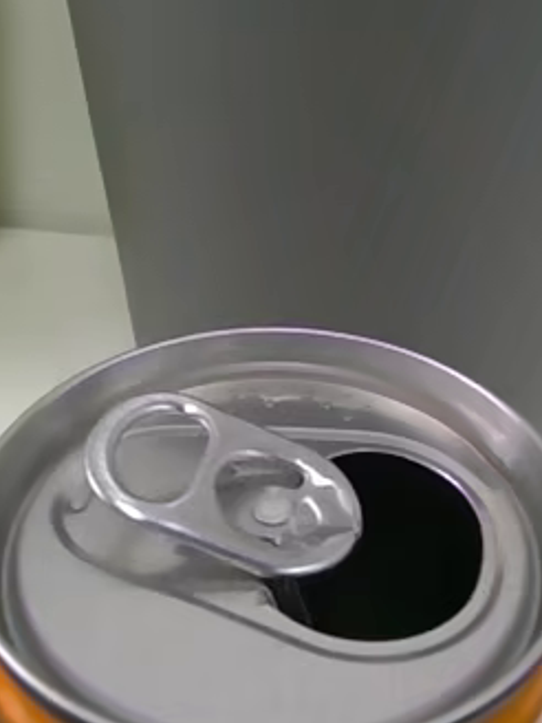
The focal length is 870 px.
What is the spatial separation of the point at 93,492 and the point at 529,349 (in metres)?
0.197

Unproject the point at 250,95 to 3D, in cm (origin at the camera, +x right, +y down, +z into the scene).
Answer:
(-0.5, -6.2, 19.7)

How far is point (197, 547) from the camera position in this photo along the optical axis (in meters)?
0.073

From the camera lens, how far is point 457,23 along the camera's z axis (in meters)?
0.182

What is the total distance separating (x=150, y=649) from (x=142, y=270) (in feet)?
0.666

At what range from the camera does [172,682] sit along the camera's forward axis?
6.2cm

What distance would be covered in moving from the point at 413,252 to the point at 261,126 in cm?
5.0

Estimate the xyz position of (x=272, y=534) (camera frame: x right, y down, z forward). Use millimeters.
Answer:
(0, 15, 75)

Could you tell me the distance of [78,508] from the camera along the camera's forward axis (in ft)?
0.252

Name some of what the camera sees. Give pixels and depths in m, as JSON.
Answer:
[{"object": "gray bin", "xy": [391, 5], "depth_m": 0.179}, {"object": "orange can", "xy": [265, 708], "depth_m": 0.060}]

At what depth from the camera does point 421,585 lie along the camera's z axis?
0.075 metres

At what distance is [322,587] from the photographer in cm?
7.5

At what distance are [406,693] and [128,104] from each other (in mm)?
188

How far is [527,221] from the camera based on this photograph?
219mm

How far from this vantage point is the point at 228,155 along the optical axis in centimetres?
20.9

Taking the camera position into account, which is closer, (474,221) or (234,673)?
(234,673)

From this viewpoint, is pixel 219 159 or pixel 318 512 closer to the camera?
pixel 318 512

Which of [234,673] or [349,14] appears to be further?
[349,14]
